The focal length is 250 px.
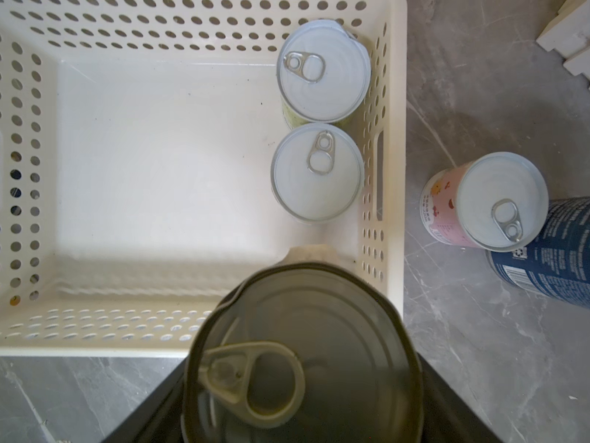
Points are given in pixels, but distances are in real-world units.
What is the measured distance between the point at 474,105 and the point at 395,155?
0.150m

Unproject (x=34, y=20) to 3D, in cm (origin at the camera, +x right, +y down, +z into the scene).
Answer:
(-21.8, -15.6, 21.0)

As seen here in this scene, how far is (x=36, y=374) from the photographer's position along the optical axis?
26.1 centimetres

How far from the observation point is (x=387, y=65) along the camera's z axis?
0.188 meters

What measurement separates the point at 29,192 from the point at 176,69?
172mm

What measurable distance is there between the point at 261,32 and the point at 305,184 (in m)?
0.131

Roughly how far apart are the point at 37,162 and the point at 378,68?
1.034 ft

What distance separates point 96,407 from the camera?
26.1 cm

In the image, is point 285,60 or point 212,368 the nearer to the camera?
point 212,368

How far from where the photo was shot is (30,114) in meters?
0.226

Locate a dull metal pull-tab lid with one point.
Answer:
(302,356)

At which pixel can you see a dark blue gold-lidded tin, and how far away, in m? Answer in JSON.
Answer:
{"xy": [569, 253], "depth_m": 0.175}

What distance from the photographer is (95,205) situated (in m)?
0.258

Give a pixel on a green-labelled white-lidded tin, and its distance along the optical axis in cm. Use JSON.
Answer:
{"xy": [322, 71], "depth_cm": 19.8}

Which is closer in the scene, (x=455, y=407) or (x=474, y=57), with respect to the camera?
(x=455, y=407)

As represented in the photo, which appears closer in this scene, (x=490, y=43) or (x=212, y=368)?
(x=212, y=368)

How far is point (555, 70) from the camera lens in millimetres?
260

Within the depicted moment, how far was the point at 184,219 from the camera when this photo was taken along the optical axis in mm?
258

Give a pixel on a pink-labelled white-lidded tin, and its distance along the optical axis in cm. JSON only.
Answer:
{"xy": [317, 172], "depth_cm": 19.9}

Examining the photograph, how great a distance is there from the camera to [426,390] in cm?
7.4

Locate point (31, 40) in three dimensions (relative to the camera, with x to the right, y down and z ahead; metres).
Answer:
(-0.239, -0.153, 0.228)
